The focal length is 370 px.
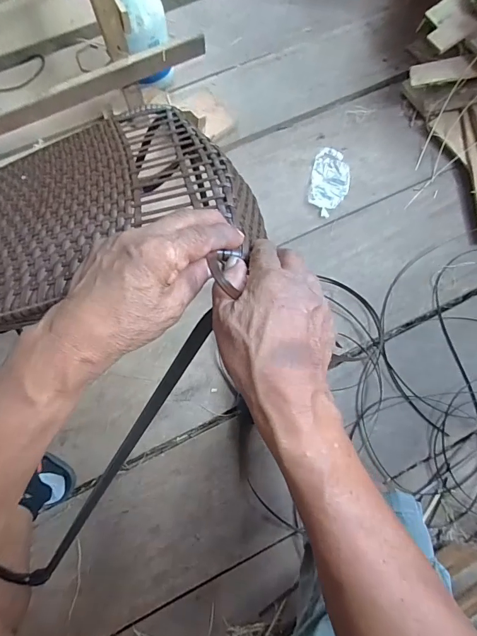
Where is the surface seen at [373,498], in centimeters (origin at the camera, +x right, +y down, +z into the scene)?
(8.2, 10.9, 22.6)

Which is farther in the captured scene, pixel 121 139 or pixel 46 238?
pixel 121 139

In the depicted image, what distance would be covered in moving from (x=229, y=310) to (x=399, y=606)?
19.1 cm

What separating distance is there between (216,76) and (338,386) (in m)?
0.930

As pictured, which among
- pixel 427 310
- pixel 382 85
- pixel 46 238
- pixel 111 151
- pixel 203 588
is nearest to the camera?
pixel 46 238

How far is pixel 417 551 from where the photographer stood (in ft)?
0.743

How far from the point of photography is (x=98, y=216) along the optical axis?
1.172 feet

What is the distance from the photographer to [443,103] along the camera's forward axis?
3.175 ft

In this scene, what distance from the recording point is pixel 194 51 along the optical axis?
2.849 ft

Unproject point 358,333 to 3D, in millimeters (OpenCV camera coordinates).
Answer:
(281, 36, 881)

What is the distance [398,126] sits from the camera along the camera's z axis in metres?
1.030

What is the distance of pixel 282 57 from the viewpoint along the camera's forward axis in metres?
1.109

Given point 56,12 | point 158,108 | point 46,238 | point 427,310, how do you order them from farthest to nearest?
point 56,12 > point 427,310 > point 158,108 > point 46,238

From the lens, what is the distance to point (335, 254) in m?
0.935

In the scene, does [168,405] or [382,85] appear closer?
[168,405]

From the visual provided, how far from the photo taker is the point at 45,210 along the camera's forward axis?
0.387 m

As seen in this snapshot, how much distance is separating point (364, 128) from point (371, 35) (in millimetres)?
329

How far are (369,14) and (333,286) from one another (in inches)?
35.10

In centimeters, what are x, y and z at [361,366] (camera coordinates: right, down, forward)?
(27.8, 10.9, 84.9)

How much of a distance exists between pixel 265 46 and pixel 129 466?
47.90 inches

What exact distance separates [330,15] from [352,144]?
48.0cm

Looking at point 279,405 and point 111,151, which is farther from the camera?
point 111,151

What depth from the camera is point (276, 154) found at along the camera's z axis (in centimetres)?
100.6
